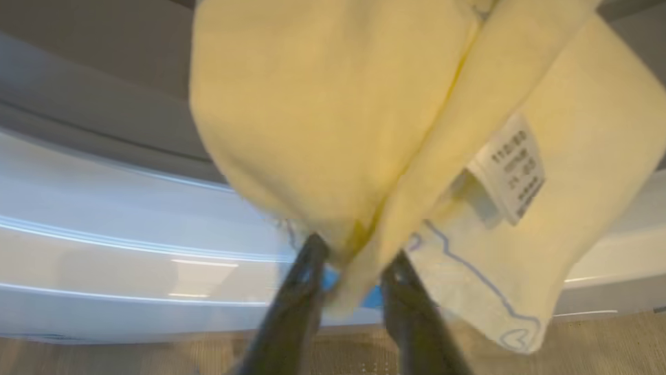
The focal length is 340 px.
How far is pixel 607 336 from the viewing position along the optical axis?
372mm

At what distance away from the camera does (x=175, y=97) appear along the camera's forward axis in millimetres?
82

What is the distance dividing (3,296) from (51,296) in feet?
0.052

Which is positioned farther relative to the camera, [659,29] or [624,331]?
[624,331]

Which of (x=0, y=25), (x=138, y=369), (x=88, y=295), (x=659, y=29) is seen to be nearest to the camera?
(x=0, y=25)

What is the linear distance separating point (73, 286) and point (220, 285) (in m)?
0.053

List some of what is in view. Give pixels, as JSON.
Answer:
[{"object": "pale yellow clothes", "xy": [353, 92]}]

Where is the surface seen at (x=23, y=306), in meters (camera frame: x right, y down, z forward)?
(-0.117, 0.045, 0.127)

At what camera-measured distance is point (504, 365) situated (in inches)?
13.92

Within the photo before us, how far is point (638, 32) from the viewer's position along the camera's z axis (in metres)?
0.100

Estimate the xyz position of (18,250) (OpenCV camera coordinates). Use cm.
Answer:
(-10.6, 2.1, 11.5)

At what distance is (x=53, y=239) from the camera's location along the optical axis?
12.0cm

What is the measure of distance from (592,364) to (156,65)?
1.624ft

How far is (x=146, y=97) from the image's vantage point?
0.257ft

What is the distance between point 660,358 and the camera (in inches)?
14.27

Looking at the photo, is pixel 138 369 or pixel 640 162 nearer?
pixel 640 162

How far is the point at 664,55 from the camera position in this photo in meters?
0.092
